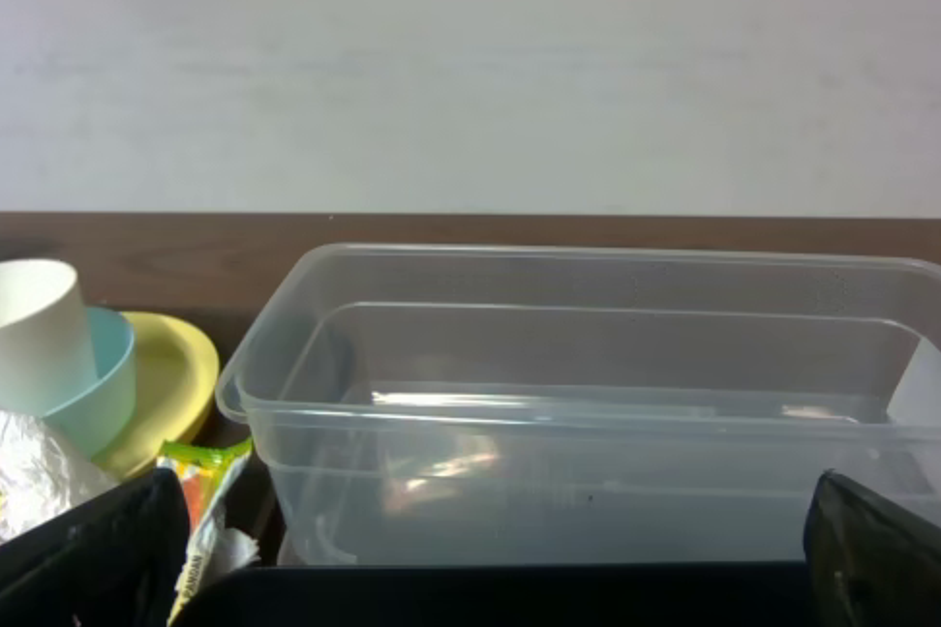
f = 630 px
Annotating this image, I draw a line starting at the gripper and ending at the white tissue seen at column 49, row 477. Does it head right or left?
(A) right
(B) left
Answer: (B)
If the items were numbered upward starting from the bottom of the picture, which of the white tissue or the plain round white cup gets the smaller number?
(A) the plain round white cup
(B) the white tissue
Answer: (B)
